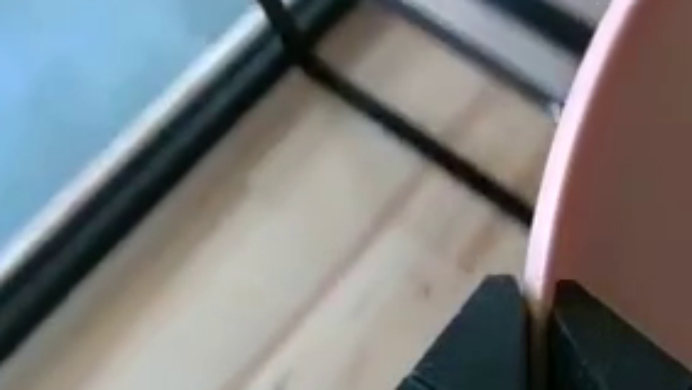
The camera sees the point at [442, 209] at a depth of 36.9 cm.
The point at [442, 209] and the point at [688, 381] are 29.9 cm apart.
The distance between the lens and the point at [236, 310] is 37.1 cm.
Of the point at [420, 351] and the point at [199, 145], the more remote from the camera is the point at [199, 145].
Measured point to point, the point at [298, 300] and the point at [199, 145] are 9.5 cm apart.
